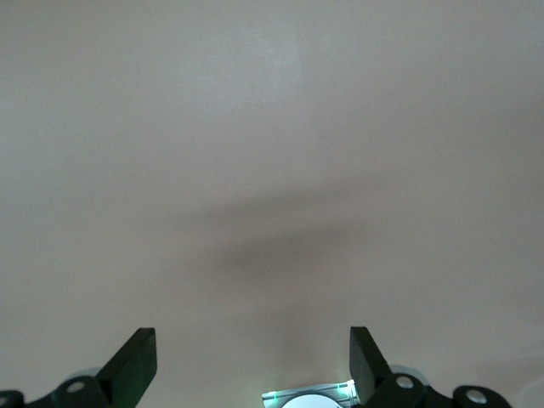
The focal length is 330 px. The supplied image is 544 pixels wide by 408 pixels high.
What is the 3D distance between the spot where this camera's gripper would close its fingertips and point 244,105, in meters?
0.432

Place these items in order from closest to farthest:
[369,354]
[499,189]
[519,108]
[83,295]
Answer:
[369,354]
[519,108]
[499,189]
[83,295]

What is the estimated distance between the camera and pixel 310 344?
0.647m

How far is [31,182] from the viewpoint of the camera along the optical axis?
0.559 meters

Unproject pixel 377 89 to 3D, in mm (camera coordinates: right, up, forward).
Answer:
(165, 189, 526)

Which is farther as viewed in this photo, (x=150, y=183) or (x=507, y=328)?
(x=507, y=328)

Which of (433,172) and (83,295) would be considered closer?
(433,172)

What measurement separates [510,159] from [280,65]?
418mm

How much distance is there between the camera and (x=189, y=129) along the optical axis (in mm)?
539

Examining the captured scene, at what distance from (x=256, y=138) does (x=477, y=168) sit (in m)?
0.381

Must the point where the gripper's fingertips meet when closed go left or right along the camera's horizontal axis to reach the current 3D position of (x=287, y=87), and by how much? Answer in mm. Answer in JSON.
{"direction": "right", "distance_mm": 31}

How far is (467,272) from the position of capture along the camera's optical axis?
0.610 metres

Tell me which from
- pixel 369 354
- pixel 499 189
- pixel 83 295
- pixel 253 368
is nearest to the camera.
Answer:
pixel 369 354

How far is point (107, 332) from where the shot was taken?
2.083 feet

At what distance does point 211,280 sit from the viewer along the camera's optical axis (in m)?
0.609

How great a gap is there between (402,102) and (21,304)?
77.6 cm

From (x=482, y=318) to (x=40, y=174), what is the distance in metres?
0.852

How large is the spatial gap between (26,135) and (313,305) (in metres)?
0.577

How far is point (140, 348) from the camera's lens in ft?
0.438

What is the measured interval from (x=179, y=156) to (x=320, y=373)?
1.656ft

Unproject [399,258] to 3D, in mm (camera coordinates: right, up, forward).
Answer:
(229, -94, 601)

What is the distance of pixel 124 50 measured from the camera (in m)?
0.507

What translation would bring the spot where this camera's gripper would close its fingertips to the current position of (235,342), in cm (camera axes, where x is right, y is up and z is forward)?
(-6.7, -20.3, 47.9)

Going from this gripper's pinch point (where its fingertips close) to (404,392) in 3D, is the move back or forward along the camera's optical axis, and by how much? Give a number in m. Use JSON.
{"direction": "back", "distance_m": 0.066}

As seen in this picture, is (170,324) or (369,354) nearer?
(369,354)

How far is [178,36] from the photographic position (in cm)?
50.3

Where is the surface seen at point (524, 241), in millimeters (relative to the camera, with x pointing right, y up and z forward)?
(455, -62, 595)
